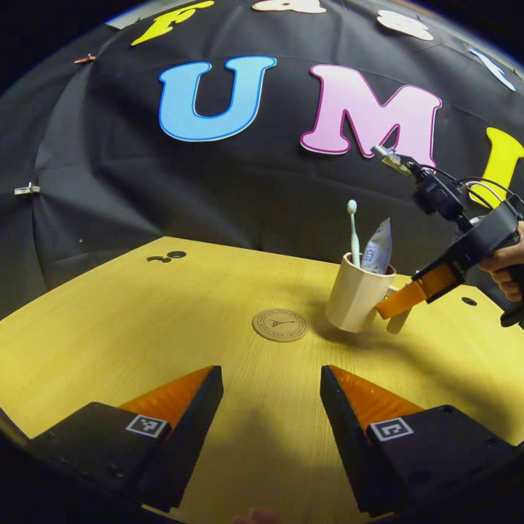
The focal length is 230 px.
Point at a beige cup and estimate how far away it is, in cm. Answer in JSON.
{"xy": [351, 297], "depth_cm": 28.5}
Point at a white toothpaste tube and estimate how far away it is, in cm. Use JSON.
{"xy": [378, 251], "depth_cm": 27.2}
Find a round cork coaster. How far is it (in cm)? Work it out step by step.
Pixel: (280, 324)
Endpoints: (252, 321), (307, 329)
Apparent span = sqrt((307 - 252)^2 + (329 - 321)^2) = 56 px
Real span: about 8.9 cm
Depth = focal length * real span / apparent span = 230 * 8.9 / 56 = 36.6 cm
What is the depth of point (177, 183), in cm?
58.2
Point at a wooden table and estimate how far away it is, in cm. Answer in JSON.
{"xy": [138, 327], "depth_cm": 29.7}
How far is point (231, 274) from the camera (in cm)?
51.6
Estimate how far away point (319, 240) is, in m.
0.630
